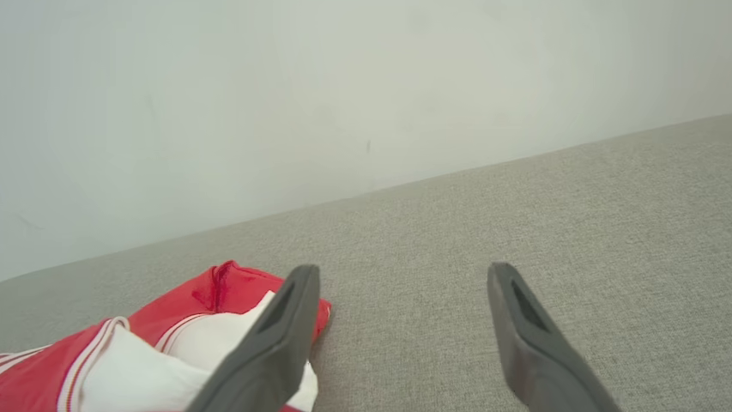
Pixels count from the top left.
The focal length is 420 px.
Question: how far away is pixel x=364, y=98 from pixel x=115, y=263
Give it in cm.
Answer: about 33.2 cm

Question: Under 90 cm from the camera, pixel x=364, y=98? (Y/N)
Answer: Y

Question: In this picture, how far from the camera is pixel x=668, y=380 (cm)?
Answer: about 16.5 cm

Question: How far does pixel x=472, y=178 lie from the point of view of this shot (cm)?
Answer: about 38.9 cm

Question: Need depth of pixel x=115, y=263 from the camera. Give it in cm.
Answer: about 47.0 cm

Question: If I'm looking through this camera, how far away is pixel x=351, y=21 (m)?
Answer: about 0.497 m

